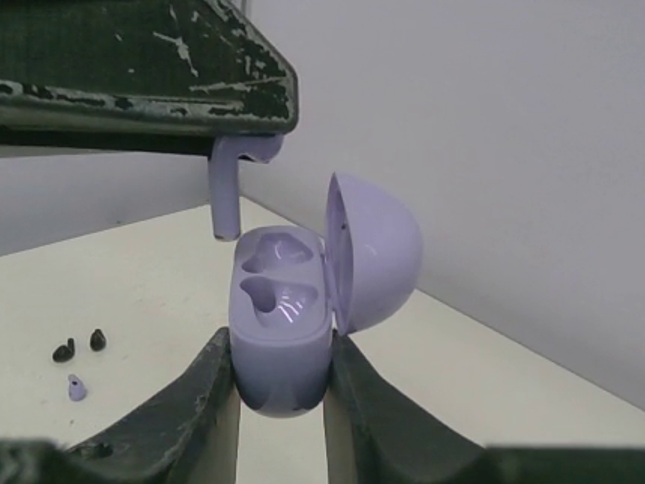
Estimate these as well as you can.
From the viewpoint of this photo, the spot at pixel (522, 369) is 0.608 m away.
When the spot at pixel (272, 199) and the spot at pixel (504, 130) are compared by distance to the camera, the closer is the spot at pixel (504, 130).
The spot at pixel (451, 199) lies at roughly 0.694 m from the camera.
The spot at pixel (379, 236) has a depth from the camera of 0.112 m.
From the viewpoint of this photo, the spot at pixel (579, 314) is 0.623 m away.
